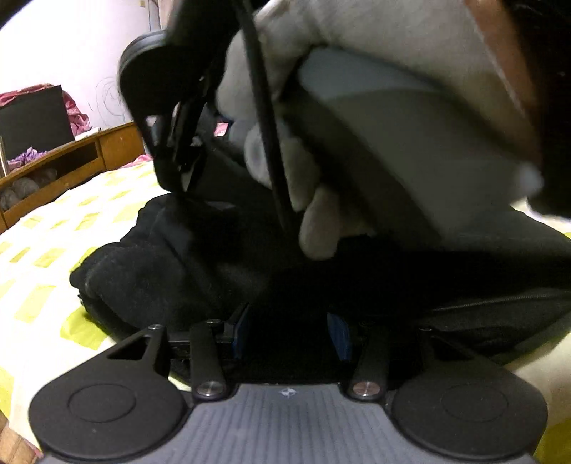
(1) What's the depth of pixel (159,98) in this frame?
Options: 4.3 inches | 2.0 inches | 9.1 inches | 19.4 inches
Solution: 4.3 inches
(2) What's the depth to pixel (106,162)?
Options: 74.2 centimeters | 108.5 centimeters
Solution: 108.5 centimeters
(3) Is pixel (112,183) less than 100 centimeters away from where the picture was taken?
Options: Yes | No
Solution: Yes
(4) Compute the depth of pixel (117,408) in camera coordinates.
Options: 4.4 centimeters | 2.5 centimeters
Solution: 4.4 centimeters
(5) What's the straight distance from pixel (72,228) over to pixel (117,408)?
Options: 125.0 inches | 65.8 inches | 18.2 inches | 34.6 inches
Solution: 18.2 inches
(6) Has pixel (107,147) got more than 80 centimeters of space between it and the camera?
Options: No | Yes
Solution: Yes
